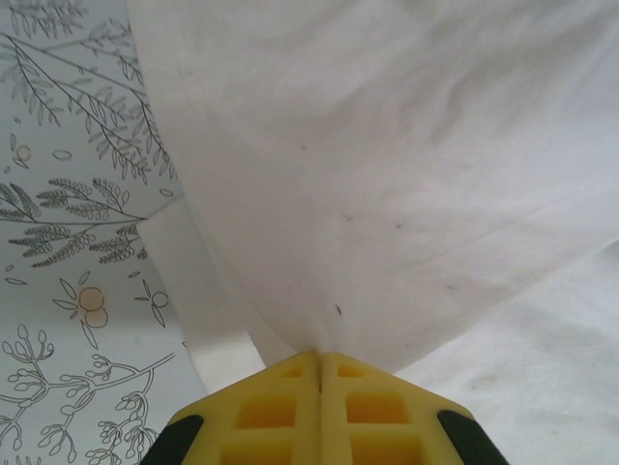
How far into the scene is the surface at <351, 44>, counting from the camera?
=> ~144 mm
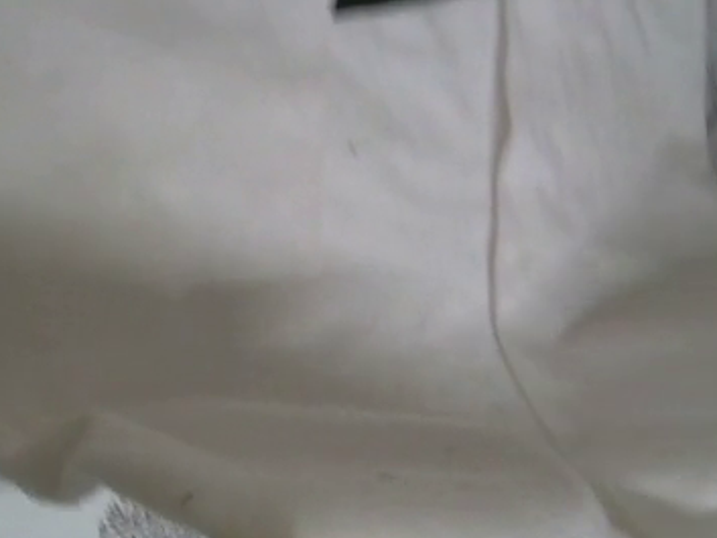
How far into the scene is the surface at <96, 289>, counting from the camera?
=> ~160 mm
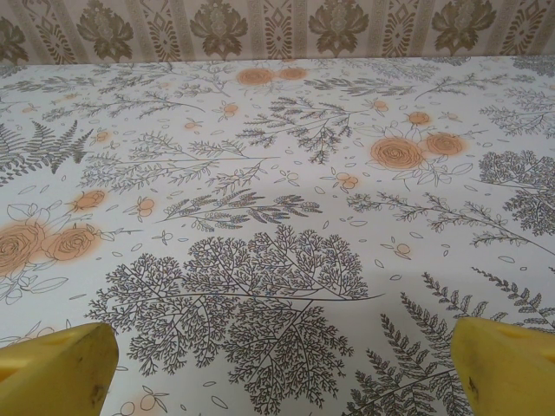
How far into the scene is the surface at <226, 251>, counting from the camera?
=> ~209 mm
